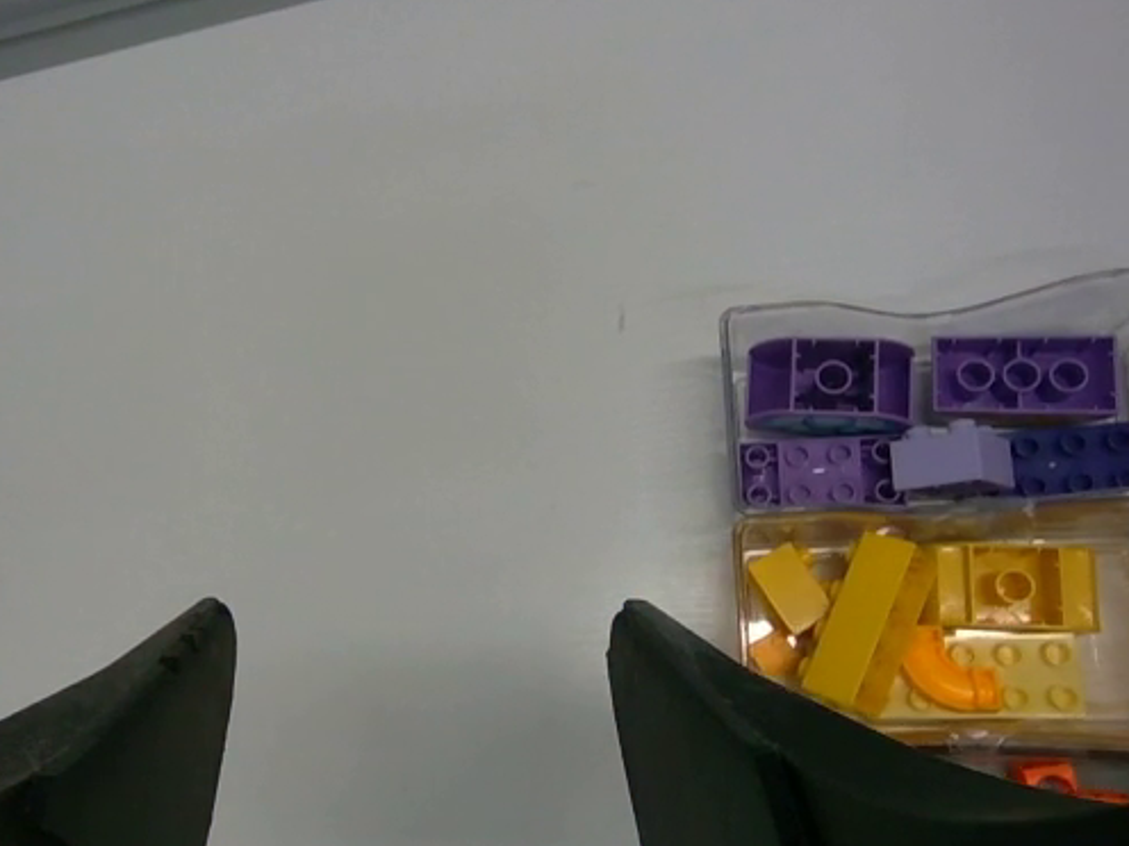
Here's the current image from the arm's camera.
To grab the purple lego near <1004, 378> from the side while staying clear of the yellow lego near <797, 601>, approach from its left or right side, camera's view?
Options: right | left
right
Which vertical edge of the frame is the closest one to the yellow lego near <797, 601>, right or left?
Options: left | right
right
